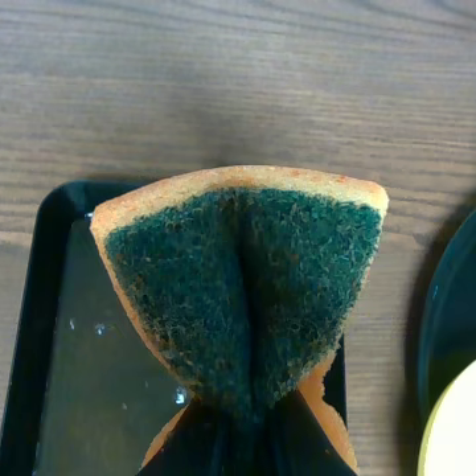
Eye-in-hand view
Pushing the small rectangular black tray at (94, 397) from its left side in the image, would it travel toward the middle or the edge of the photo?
the middle
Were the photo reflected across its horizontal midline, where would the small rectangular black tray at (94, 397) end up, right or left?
left
